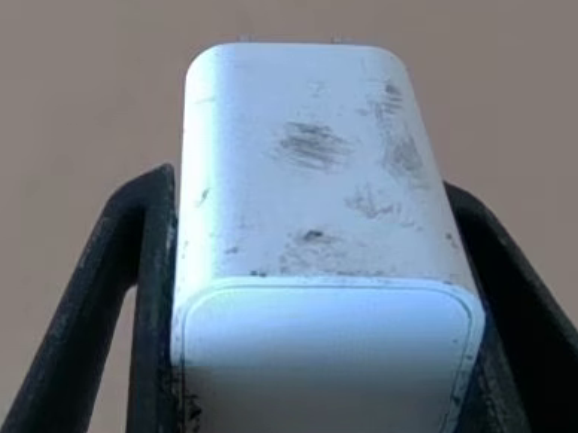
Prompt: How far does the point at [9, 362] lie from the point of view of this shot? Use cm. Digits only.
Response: 30.0

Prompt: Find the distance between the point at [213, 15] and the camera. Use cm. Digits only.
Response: 34.1

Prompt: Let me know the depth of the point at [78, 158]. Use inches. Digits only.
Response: 12.5

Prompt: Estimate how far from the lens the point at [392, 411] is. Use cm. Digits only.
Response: 10.4

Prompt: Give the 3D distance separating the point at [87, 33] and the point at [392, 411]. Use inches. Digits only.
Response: 9.9

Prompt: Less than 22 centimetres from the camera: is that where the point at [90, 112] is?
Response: No.

